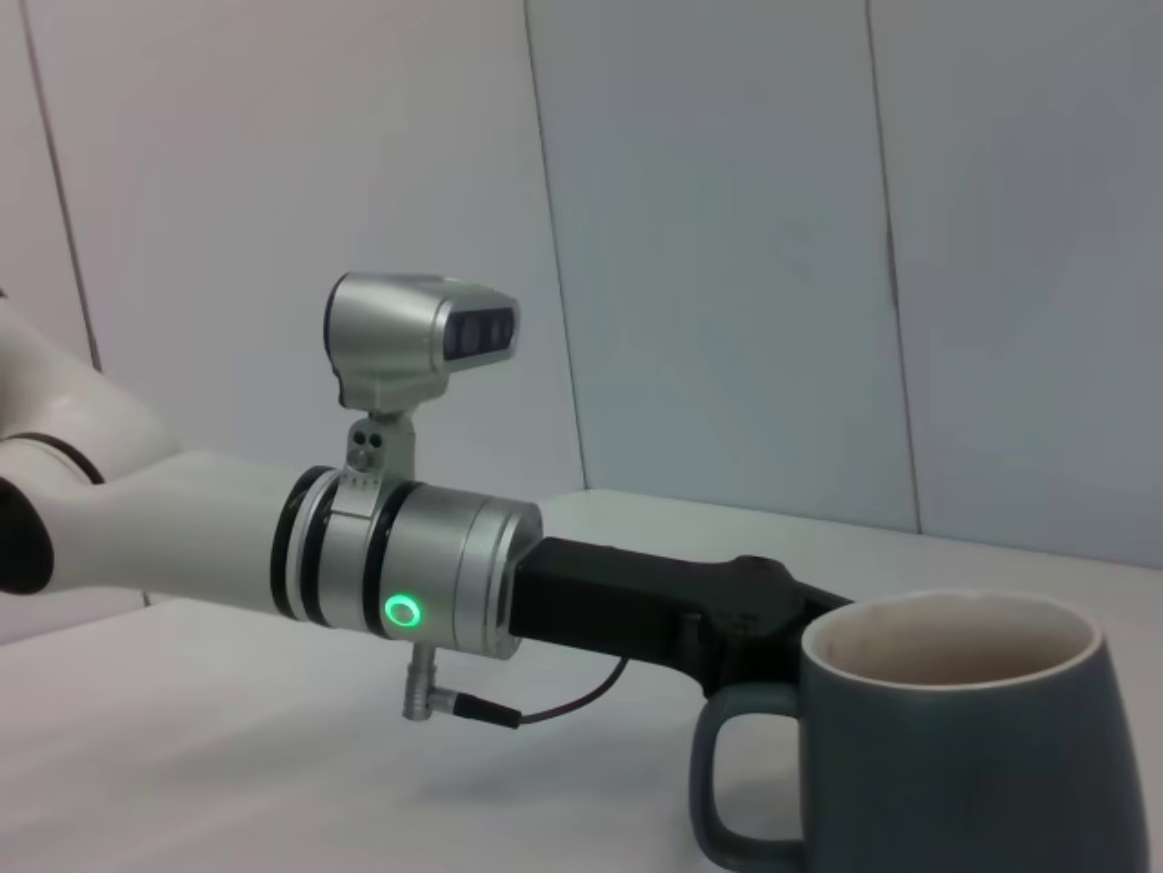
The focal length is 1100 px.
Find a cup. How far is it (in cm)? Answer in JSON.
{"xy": [967, 737], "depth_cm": 27.7}
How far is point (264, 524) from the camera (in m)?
0.431
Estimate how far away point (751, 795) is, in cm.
42.5
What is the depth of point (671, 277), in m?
0.889
